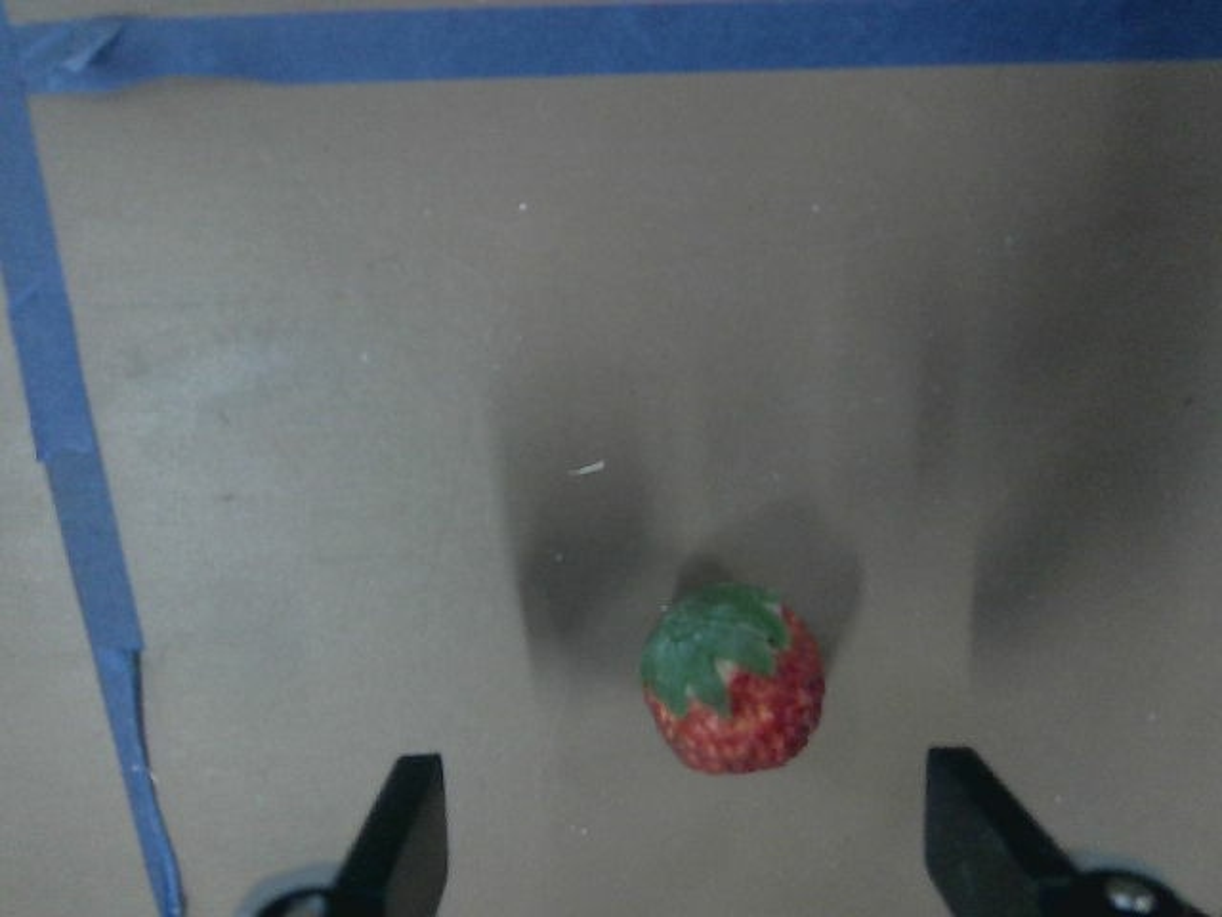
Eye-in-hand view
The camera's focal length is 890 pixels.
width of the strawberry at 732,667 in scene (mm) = 31
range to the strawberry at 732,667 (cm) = 15
